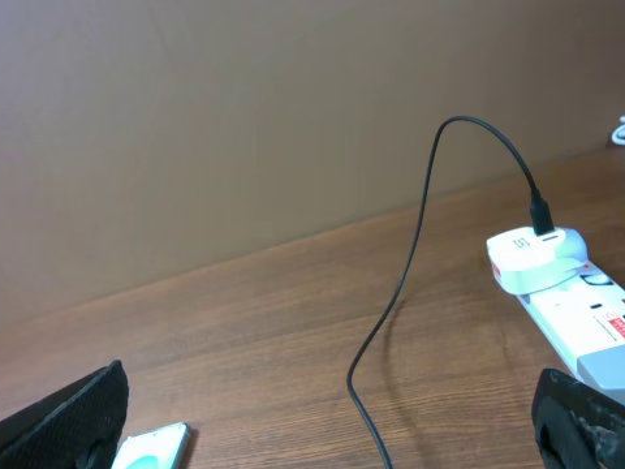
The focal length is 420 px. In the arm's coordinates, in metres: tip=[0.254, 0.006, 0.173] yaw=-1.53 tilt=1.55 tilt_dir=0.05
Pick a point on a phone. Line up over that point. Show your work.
Phone: pixel (150, 450)
Spot straight below the gripper: below the picture
Offset right in the picture ≈ -0.224 m
Offset up in the picture ≈ 0.167 m
Picture right, in the arm's axes = (cos(yaw), sin(yaw)) = (cos(-1.53), sin(-1.53)) = (0.041, -0.999)
Picture up, in the arm's axes = (-sin(yaw), cos(yaw)) = (0.999, 0.041)
Move = offset right × picture right + offset up × picture up = -0.224 × (0.041, -0.999) + 0.167 × (0.999, 0.041) = (0.158, 0.231) m
New position = tip + move = (0.254, 0.006) + (0.158, 0.231) = (0.412, 0.237) m
Distance to move = √(0.158² + 0.231²) = 0.280 m
Lined up before the move (within 0.02 m)? 0.280 ≥ 0.02, so no
